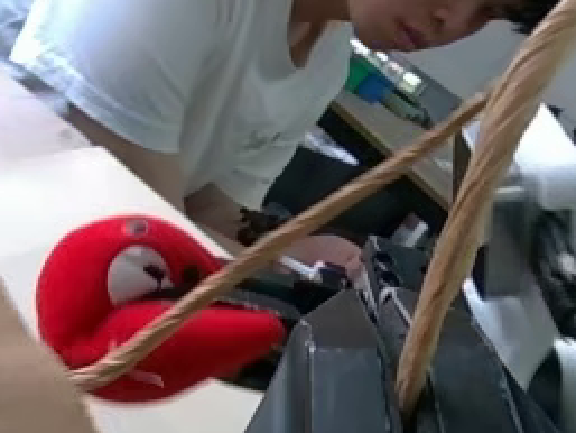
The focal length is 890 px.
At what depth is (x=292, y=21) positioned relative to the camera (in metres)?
0.87

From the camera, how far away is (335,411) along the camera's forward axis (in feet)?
0.22

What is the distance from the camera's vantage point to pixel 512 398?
2.80 inches

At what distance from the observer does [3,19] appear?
31.06 inches

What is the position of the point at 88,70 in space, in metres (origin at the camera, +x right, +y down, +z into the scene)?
(-0.166, -0.121, 0.755)

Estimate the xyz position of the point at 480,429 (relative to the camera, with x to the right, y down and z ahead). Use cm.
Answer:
(1.5, 1.7, 6.7)

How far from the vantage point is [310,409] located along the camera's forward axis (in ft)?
0.23

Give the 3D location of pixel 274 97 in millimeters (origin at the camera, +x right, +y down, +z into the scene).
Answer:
(-13, -119, 908)

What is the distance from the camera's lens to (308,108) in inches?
37.77

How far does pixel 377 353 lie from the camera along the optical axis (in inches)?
2.93

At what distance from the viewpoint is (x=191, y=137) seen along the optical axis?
32.74 inches

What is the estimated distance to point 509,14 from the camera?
0.78 metres
